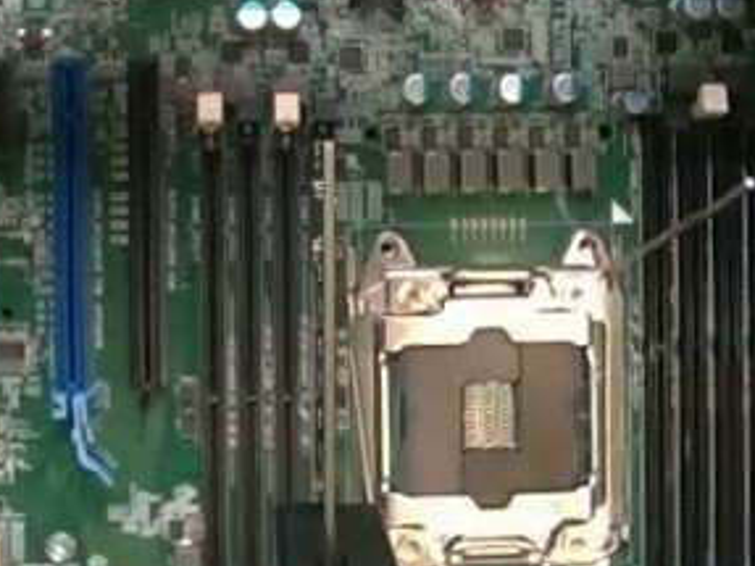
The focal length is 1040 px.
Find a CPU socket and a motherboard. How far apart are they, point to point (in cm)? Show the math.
CPU socket: pixel (490, 411), depth: about 29.1 cm
Motherboard: pixel (19, 267), depth: about 29.0 cm
Gap in the image plane: about 13.8 cm
Depth gap = 29.1 - 29.0 = 0.1 cm
Distance = sqrt(gap in the image plane^2 + depth gap^2) = sqrt(13.8^2 + 0.1^2) = 13.8 cm
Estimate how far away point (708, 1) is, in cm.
28.8
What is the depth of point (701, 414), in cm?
28.9
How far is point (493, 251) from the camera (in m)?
0.293
